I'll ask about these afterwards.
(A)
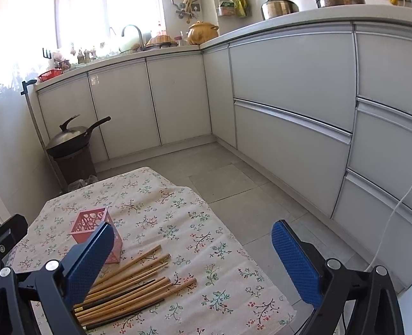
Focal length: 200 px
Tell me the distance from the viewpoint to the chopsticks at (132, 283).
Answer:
30.5 cm
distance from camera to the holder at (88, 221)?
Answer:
36.3 cm
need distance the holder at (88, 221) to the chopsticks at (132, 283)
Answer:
16.7 cm
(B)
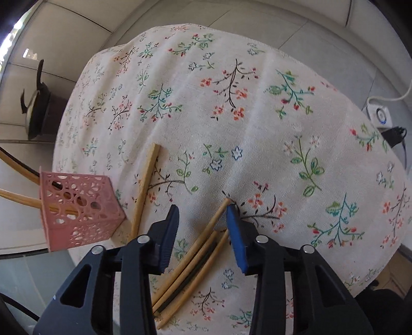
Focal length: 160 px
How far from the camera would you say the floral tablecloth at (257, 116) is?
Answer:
11.3 cm
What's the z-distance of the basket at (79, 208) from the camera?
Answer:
12.6 cm
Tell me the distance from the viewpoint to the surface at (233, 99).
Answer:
12.1 cm
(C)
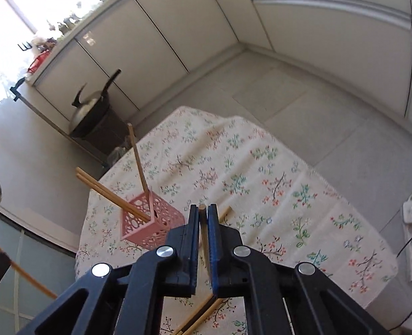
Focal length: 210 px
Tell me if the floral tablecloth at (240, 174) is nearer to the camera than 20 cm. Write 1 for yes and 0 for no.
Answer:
0
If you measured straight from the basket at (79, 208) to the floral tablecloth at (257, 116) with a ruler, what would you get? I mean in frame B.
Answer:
19.1 cm
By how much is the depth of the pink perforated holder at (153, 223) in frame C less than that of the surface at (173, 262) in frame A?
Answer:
6.1 cm
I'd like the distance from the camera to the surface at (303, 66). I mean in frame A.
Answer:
54.7 cm
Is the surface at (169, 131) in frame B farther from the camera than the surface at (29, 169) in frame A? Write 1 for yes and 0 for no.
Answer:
0
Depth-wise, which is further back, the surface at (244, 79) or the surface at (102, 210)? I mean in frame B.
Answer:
The surface at (102, 210)
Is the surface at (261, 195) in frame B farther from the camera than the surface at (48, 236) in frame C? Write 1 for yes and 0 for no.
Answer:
0
